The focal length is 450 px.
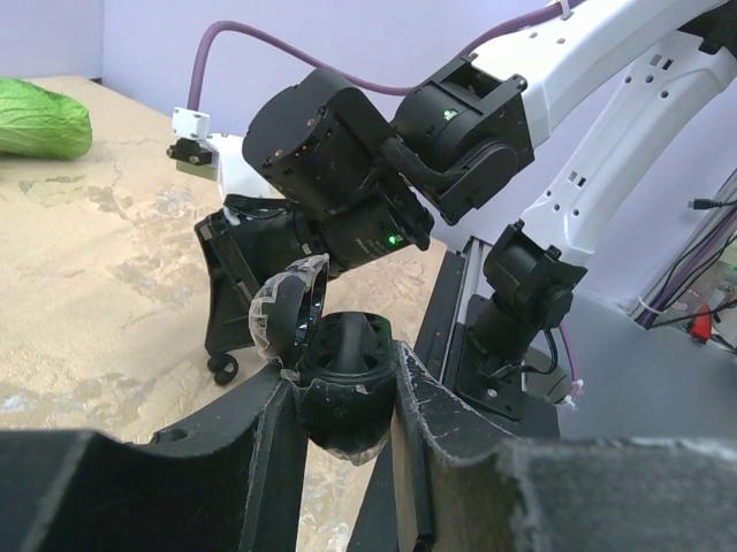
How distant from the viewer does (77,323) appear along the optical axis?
0.359 meters

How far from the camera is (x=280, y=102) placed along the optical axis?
0.242 metres

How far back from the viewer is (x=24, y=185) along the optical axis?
1.562ft

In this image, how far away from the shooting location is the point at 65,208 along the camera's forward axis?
467mm

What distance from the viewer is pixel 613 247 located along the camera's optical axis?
709mm

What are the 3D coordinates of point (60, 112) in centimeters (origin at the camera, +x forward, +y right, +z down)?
(50.2, -35.7, -19.0)

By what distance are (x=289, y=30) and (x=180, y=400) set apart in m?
0.595

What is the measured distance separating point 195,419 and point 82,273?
0.397m

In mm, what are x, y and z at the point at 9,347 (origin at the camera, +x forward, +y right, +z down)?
(322, -266, 50)

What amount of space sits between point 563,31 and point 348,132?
0.502 ft

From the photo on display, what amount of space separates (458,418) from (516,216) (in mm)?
696

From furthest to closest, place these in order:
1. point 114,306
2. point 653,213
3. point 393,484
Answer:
point 653,213 → point 114,306 → point 393,484

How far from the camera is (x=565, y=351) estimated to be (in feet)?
1.879

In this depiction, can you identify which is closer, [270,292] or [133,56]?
[270,292]

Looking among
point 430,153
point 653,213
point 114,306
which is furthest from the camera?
point 653,213

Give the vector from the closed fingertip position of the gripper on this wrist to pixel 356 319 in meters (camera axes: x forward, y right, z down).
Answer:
(-0.027, 0.003, -0.014)

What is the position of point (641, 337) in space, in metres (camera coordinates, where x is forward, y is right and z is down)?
(0.677, 0.405, 0.088)

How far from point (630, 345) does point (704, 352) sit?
0.572ft

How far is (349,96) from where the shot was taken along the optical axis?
0.225 m

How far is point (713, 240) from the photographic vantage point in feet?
2.106

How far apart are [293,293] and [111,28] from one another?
912 mm

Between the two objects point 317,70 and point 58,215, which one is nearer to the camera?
point 317,70

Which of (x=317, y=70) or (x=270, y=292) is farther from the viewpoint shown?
(x=317, y=70)

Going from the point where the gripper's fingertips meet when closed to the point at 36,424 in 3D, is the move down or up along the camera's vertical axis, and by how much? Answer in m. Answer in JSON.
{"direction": "down", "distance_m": 0.069}

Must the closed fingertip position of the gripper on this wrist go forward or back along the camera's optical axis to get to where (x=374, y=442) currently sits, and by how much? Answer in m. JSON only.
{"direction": "back", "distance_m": 0.040}

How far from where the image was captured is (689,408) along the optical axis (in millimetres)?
561

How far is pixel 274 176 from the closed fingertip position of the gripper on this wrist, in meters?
0.126
